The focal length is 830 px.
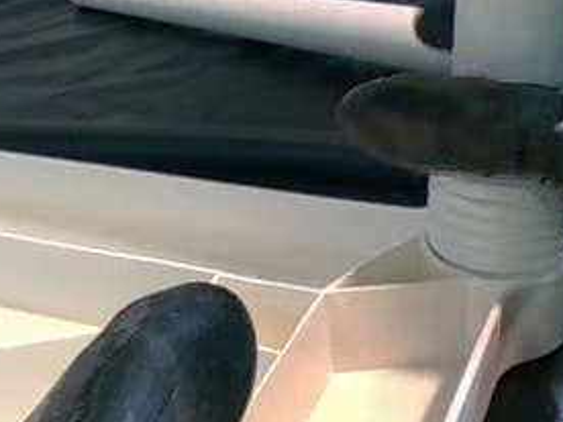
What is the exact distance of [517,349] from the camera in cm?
23.6

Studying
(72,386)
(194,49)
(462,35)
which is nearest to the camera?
(72,386)

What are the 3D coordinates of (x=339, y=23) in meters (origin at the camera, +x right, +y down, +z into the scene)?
(0.033, -0.104, 0.463)

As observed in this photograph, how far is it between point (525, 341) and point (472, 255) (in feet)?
0.107

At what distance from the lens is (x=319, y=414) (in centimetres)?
23.0

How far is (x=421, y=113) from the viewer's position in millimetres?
199

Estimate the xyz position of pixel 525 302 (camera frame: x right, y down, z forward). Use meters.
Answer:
(0.069, 0.026, 0.227)

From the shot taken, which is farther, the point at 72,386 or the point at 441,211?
the point at 441,211

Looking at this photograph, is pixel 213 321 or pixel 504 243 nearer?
pixel 213 321

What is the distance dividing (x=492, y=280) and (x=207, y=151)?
164 mm

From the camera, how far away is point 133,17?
58.8cm

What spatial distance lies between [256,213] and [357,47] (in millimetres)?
205

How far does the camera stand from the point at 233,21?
0.511m

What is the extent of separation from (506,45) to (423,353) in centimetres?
9.2

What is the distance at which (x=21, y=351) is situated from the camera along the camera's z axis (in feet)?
0.734

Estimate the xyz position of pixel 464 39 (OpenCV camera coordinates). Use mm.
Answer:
(46, -43, 205)

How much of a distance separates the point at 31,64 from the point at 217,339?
0.479m

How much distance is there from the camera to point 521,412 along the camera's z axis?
22.6cm

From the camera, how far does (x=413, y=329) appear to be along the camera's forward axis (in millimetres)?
235

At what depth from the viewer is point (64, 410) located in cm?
7.1

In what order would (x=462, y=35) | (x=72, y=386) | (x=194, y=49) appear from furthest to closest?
(x=194, y=49), (x=462, y=35), (x=72, y=386)

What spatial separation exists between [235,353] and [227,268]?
195 millimetres
